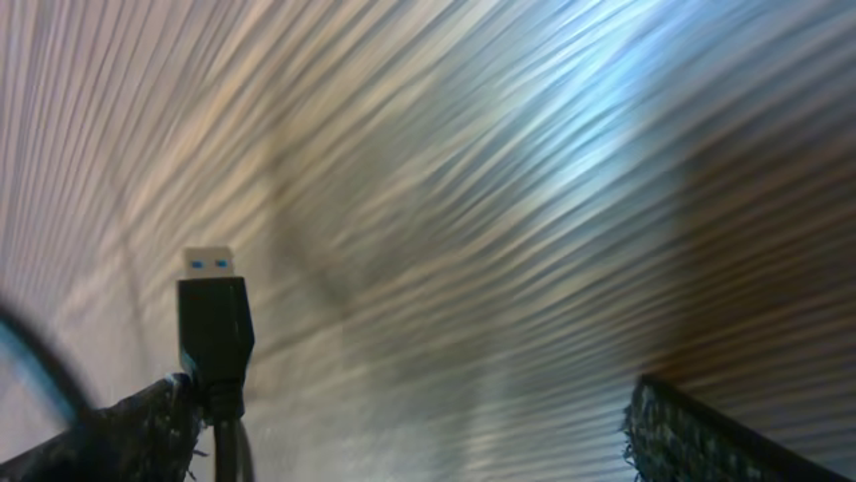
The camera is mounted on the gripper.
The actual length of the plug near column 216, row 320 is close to 43 millimetres.
